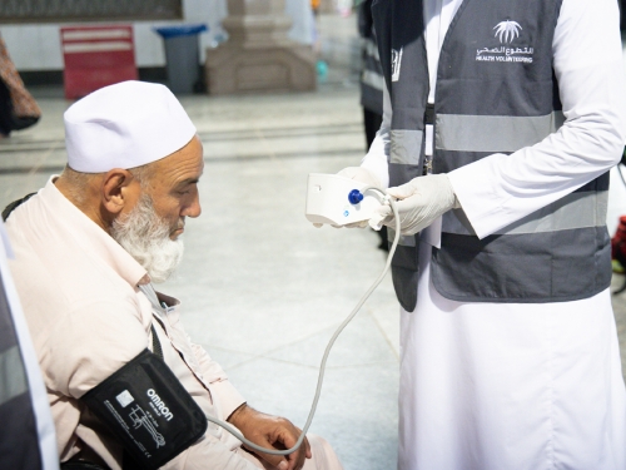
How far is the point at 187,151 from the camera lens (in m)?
1.77

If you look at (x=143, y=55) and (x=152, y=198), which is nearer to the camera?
(x=152, y=198)

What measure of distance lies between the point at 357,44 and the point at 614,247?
59.5 ft

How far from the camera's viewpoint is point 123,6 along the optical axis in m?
15.5

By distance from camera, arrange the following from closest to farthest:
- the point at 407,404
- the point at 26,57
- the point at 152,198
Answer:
the point at 152,198, the point at 407,404, the point at 26,57

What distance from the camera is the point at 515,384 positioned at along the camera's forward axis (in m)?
1.93

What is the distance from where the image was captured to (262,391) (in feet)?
11.3

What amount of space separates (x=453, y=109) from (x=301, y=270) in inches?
124

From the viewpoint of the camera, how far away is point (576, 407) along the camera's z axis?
1.92 m

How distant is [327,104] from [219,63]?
2296 mm

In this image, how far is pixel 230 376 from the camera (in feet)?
11.7

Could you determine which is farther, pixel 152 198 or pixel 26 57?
pixel 26 57

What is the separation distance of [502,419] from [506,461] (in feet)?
0.34

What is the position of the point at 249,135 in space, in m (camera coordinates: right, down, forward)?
(-0.70, -1.10, 9.37)

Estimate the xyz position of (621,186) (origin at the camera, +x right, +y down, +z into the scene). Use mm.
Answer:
(2422, -383, 6552)

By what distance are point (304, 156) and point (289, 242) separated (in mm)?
2788

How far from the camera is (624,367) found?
3564mm

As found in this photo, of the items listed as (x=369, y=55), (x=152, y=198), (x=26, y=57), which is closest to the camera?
(x=152, y=198)

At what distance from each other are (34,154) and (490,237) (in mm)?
7233

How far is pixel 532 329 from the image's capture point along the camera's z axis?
190cm

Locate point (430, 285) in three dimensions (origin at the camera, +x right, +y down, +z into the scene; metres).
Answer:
(0.28, 0.12, 2.01)

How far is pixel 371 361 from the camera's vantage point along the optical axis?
3.68 meters
